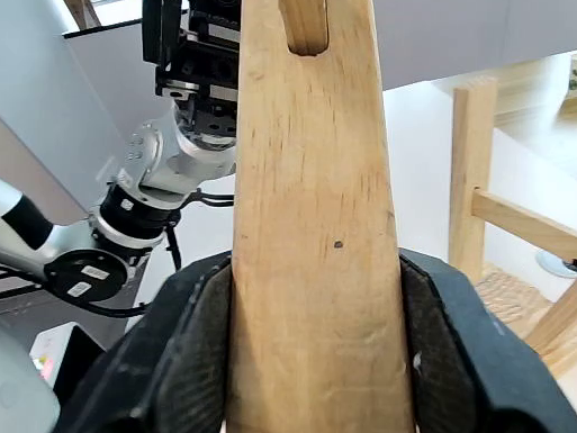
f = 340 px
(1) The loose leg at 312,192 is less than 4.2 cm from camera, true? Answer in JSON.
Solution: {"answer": false}
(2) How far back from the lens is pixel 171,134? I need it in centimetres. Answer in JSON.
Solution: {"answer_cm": 30}
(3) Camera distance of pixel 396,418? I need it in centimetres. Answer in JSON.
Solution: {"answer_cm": 7}
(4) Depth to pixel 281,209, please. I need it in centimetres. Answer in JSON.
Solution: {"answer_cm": 9}
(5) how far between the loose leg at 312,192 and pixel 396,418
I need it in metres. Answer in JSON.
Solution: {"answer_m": 0.06}
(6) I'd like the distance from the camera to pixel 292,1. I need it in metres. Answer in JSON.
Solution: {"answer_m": 0.10}
